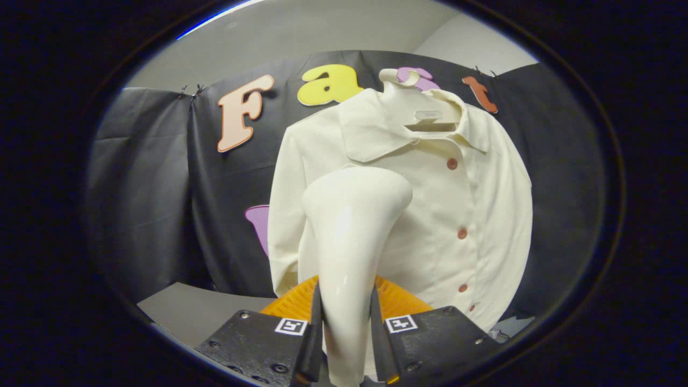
Question: Guess how far the spot at 398,123 is from the lens. Give it in centimetres. Round it. Digits only.
Answer: 18

Question: In three-dimensional space, how far apart are the spot at 334,243 and the spot at 423,293 in centimetres? Round it. Digits only.
Answer: 17

Question: Could you tell me how far apart the spot at 427,296 and the steamer seen at 349,236 really are in centimetres? Round it. Digits only. Don't guess: give "absent" if it isn't shown.
Answer: 17

